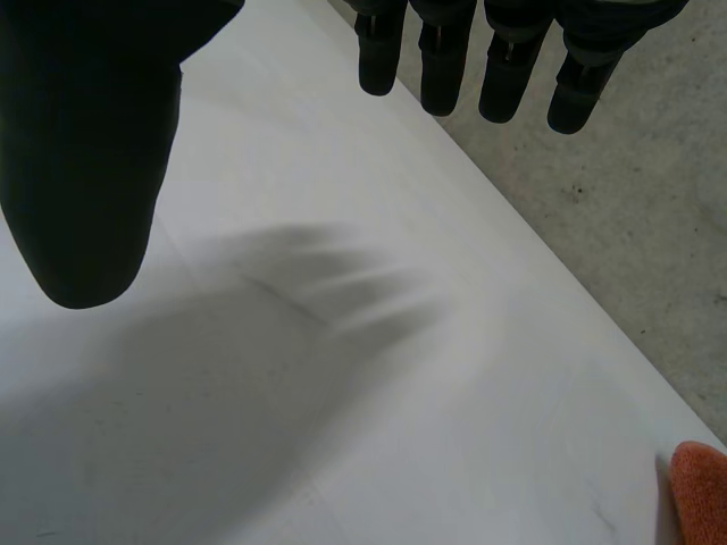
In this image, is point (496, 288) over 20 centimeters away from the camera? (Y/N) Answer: Y.
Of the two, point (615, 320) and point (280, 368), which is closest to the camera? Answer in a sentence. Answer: Checking point (615, 320) against point (280, 368), the one with less depth is point (280, 368).
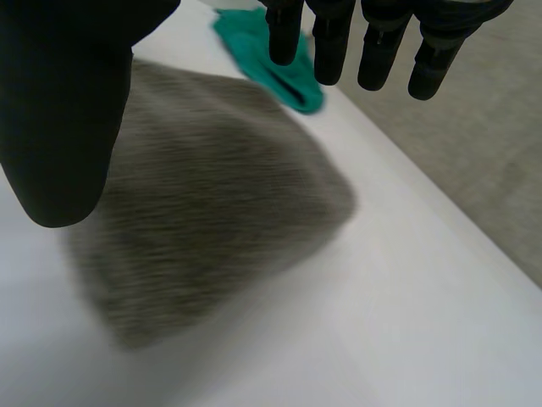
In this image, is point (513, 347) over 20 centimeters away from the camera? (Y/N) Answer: Y.
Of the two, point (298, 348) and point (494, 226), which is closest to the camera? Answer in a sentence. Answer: Checking point (298, 348) against point (494, 226), the one with less depth is point (298, 348).
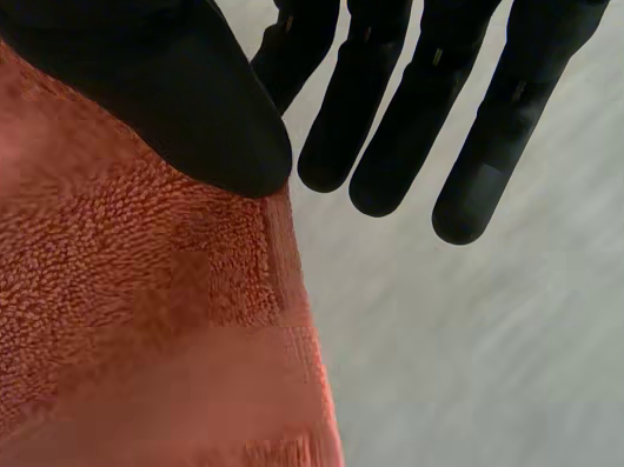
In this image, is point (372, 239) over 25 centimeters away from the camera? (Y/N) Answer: Y.
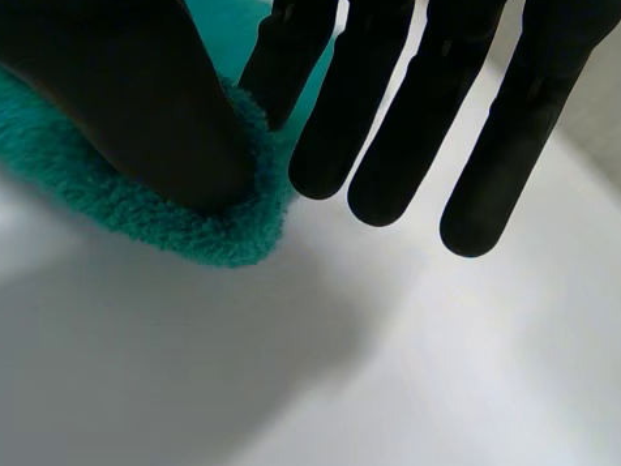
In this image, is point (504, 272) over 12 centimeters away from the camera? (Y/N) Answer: Y.
